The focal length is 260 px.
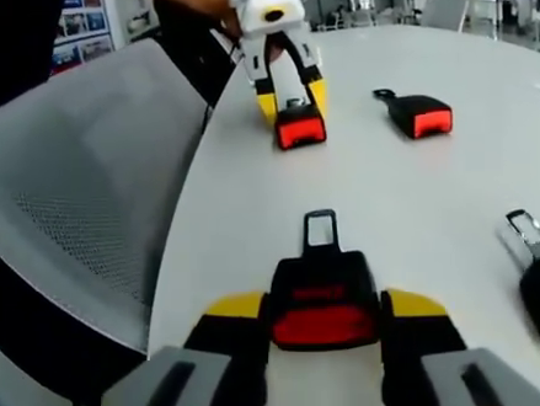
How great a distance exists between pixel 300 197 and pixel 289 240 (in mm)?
45

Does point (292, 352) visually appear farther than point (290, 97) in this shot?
No

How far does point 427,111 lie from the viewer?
20.1cm

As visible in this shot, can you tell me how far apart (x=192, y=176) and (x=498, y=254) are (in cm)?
29.0

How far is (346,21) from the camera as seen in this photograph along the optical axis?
14.708 ft

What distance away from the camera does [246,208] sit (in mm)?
214

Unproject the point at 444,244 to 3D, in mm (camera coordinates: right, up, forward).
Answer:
(105, -28, 131)

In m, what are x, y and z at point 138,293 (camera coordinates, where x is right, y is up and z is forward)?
(-0.102, -0.069, 0.171)

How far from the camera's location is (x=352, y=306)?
0.097 meters

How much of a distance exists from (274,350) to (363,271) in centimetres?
6.1

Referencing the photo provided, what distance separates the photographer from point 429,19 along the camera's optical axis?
1.174m

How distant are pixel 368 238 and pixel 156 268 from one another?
6.85 inches

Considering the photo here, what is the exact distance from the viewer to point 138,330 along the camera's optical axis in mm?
144

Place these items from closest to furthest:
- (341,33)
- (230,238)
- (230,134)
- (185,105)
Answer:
(230,238) → (230,134) → (185,105) → (341,33)

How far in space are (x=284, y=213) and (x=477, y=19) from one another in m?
7.050

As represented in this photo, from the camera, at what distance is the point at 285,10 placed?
0.224 m

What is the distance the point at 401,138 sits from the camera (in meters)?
0.231

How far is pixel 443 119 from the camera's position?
0.199m

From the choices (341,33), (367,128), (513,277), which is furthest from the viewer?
(341,33)

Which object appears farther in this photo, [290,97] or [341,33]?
[341,33]

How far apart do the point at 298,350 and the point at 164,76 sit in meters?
0.437

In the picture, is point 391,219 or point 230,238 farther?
point 230,238

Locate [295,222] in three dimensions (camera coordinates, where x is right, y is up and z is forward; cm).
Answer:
(1.8, -1.4, 18.6)
